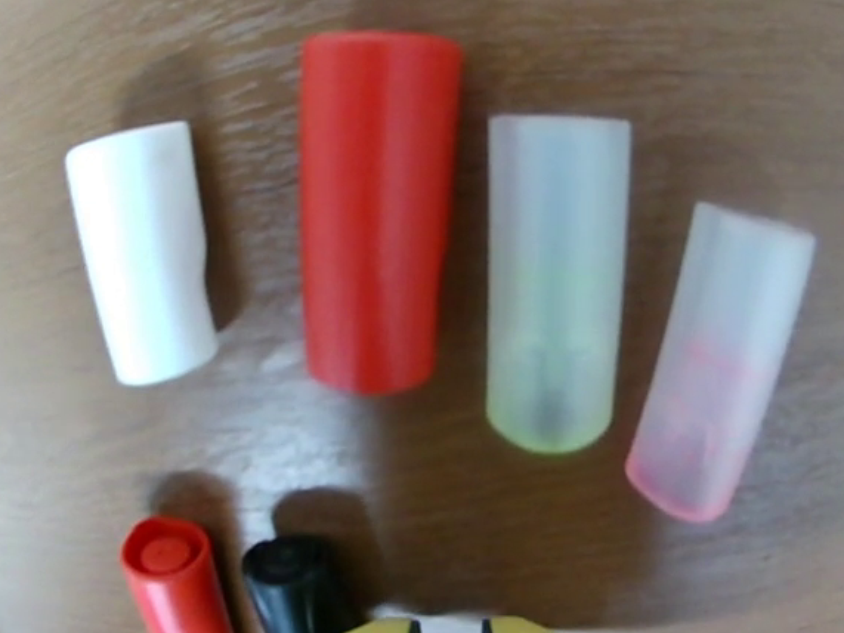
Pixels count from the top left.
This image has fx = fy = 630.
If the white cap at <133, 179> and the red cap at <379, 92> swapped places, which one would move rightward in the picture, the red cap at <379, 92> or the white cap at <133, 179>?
the white cap
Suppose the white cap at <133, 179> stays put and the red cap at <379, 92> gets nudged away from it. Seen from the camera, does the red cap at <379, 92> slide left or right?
right
